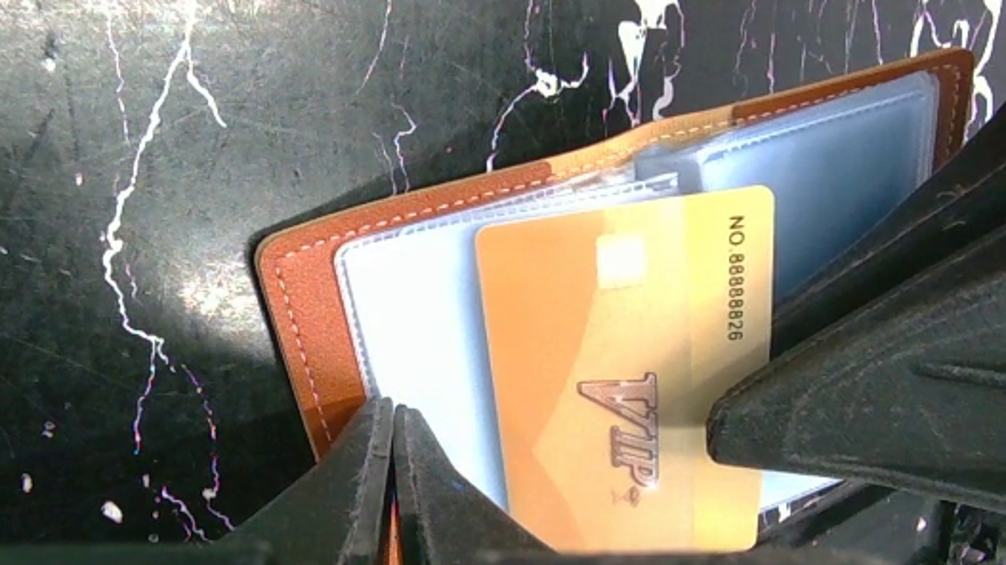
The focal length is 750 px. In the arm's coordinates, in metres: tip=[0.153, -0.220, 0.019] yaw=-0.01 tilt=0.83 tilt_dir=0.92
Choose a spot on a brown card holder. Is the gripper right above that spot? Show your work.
Brown card holder: pixel (293, 258)
Where the gripper would land: (374, 415)
Gap right in the image: about -0.019 m
Gap up in the image: about 0.034 m
Image right, in the arm's axes = (cos(yaw), sin(yaw)) = (cos(-0.01), sin(-0.01)) = (1.000, -0.010)
Image up, in the arm's axes = (-sin(yaw), cos(yaw)) = (0.010, 1.000)
Move = gap right * image right + gap up * image up = -0.019 * (1.000, -0.010) + 0.034 * (0.010, 1.000) = (-0.019, 0.034) m
Target = tip + move = (0.153, -0.220) + (-0.019, 0.034) = (0.134, -0.186) m
Distance to move = sqrt((-0.019)^2 + 0.034^2) = 0.039 m
Lined up (within 0.02 m)? 0.039 >= 0.02, so no
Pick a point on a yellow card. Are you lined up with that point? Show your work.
Yellow card: pixel (628, 312)
Where the gripper would land: (374, 415)
Gap right in the image: about 0.033 m
Gap up in the image: about 0.024 m
Image right, in the arm's axes = (cos(yaw), sin(yaw)) = (cos(-0.01), sin(-0.01)) = (1.000, -0.010)
Image up, in the arm's axes = (-sin(yaw), cos(yaw)) = (0.010, 1.000)
Move = gap right * image right + gap up * image up = 0.033 * (1.000, -0.010) + 0.024 * (0.010, 1.000) = (0.033, 0.024) m
Target = tip + move = (0.153, -0.220) + (0.033, 0.024) = (0.186, -0.196) m
Distance to move = sqrt(0.033^2 + 0.024^2) = 0.041 m
Lined up (within 0.02 m)? 0.041 >= 0.02, so no
